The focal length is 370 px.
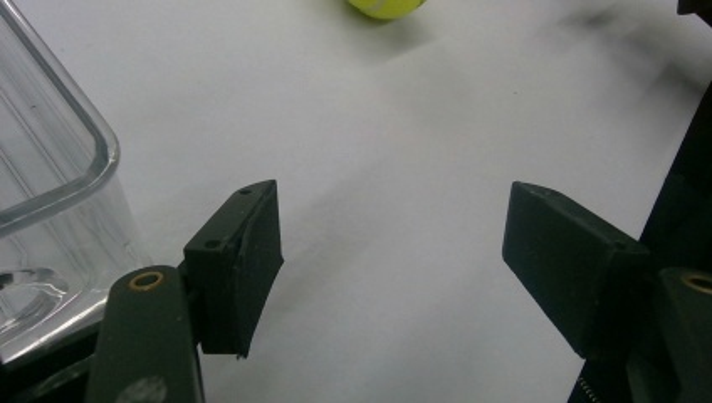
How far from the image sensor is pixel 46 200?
12.2 cm

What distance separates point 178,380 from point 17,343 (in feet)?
0.23

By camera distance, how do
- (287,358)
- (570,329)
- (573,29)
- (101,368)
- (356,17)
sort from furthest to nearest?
1. (573,29)
2. (356,17)
3. (287,358)
4. (570,329)
5. (101,368)

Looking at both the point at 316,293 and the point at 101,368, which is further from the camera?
the point at 316,293

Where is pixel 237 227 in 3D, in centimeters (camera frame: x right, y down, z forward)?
(-2.4, 0.5, 7.4)

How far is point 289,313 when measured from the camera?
134mm

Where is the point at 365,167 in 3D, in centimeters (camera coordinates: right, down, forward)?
(0.4, -1.7, 17.4)

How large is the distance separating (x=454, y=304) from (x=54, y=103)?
180mm

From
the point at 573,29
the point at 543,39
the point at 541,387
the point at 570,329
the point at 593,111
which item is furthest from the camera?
the point at 573,29

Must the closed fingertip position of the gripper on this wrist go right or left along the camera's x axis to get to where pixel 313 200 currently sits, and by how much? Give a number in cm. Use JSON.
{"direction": "left", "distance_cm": 2.8}

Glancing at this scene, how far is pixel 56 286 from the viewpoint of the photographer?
0.11 meters

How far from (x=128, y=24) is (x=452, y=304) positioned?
19.3 centimetres

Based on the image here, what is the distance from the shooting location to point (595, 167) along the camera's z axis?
0.767 ft

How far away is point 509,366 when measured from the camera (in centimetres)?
15.3

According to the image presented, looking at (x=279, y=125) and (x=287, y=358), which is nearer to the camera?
(x=287, y=358)

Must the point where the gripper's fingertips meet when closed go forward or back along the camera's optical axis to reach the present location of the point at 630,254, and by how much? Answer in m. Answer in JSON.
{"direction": "back", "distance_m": 0.044}

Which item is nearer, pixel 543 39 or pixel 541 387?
pixel 541 387

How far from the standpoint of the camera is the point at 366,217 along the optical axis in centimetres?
16.2

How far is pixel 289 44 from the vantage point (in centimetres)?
19.2

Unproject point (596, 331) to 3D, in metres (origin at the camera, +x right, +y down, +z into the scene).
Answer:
(0.048, 0.026, 0.072)

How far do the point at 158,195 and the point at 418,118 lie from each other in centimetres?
13.3

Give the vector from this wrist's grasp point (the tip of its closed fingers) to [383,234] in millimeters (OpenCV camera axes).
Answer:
(2, 12, 50)

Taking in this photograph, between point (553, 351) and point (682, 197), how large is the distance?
0.18m

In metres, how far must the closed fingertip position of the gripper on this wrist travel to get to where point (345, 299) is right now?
0.05

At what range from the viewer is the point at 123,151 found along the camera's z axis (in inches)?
5.49

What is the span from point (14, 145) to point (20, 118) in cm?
1.1

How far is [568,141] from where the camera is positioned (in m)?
0.24
